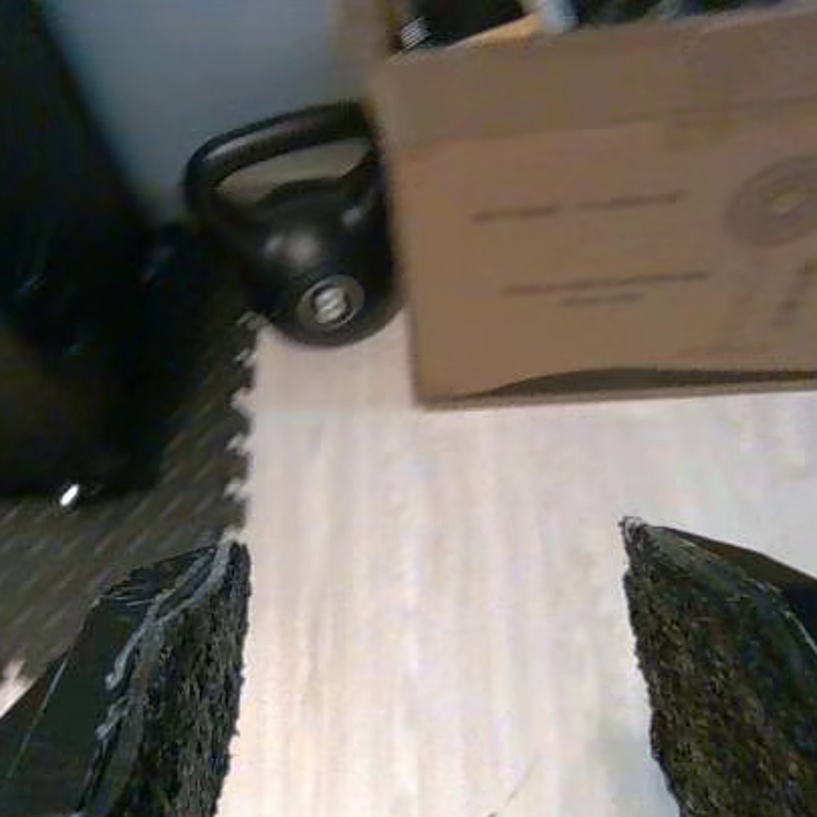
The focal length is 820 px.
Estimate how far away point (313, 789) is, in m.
0.692
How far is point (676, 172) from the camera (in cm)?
57.6
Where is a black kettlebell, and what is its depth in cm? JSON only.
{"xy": [315, 251], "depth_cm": 83.5}
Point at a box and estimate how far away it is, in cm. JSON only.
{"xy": [636, 202], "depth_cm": 60.4}
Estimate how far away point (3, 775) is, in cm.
6.5
